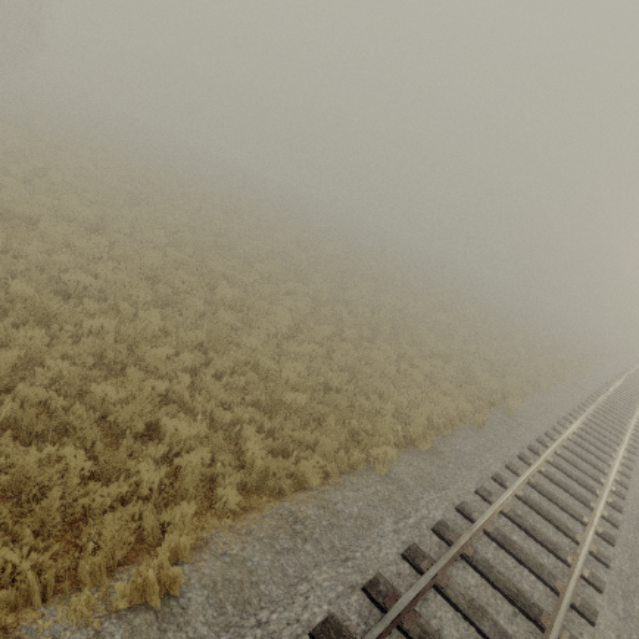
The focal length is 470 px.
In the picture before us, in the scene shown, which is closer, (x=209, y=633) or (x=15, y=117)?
(x=209, y=633)

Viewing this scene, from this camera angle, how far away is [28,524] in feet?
19.5

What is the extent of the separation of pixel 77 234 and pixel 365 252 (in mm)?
26217

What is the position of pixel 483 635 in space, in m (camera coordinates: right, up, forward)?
(2.12, -4.00, 6.44)

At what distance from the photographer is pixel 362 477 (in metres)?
8.95

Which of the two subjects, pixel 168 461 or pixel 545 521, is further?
pixel 545 521

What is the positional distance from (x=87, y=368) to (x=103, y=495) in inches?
133

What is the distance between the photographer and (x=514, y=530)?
9.10m

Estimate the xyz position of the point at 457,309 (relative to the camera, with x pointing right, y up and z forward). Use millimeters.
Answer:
(9049, 775, 30739)

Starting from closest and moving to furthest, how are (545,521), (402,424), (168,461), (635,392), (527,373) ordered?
1. (168,461)
2. (545,521)
3. (402,424)
4. (527,373)
5. (635,392)

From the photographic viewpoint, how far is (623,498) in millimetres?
12790

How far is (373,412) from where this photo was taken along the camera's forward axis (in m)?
11.6

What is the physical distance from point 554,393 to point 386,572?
17.5m

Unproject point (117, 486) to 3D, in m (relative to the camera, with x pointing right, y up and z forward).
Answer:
(-2.58, -2.09, 6.34)

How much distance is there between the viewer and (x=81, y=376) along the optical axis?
8115mm

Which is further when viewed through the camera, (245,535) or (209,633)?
(245,535)

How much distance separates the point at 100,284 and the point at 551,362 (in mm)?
26624

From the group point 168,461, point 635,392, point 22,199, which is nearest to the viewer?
point 168,461

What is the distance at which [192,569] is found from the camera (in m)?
5.78

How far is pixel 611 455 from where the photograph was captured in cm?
1575

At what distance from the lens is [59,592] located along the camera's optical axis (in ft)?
17.4
